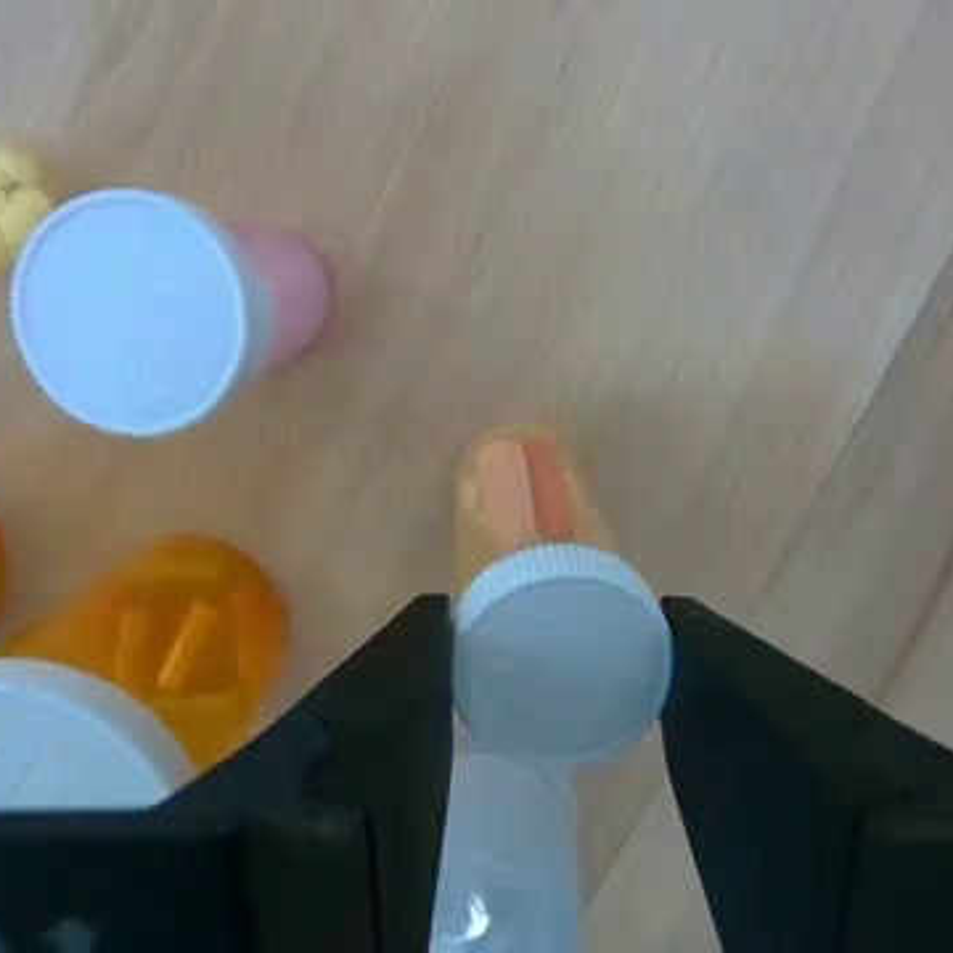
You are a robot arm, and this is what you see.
The white cap at pixel (x=138, y=300) is approximately 27 mm in width.
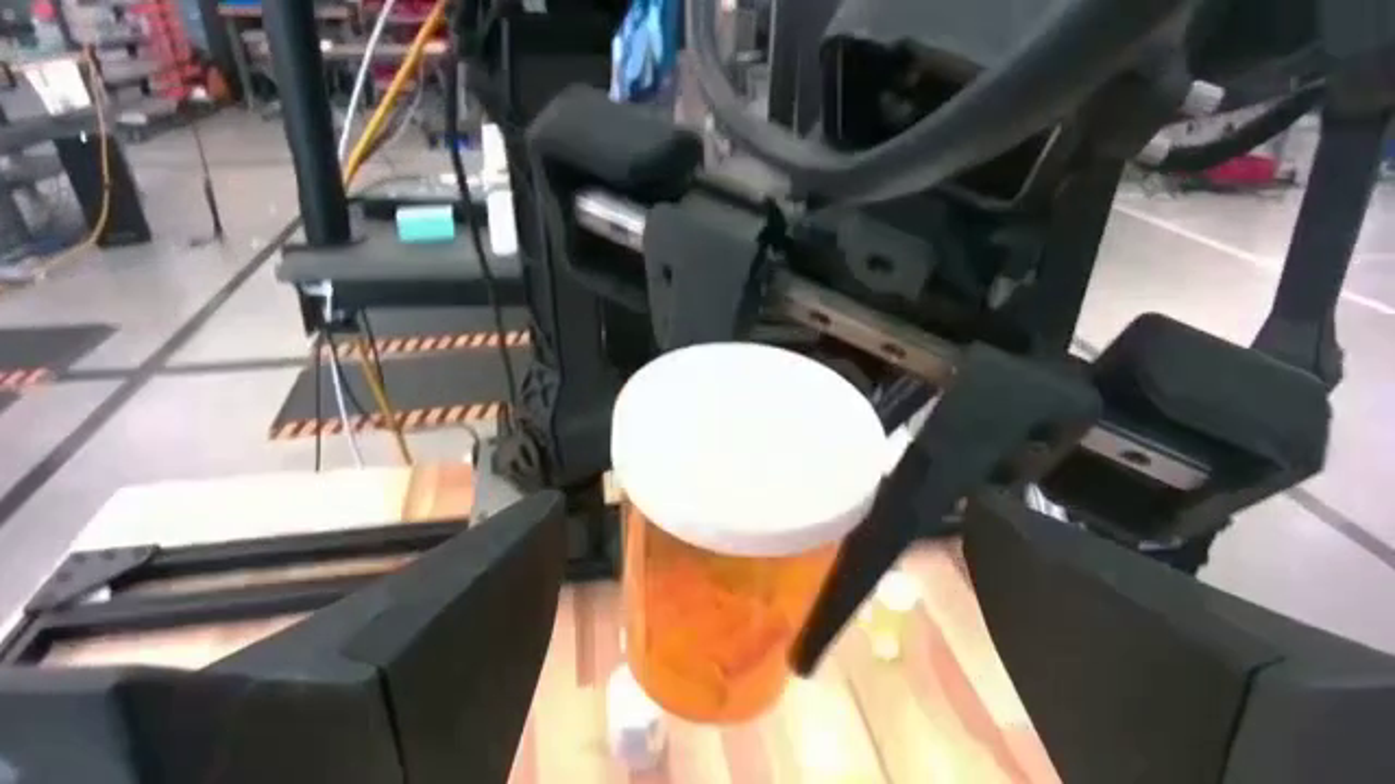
The orange medicine bottle is approximately 34 mm in width.
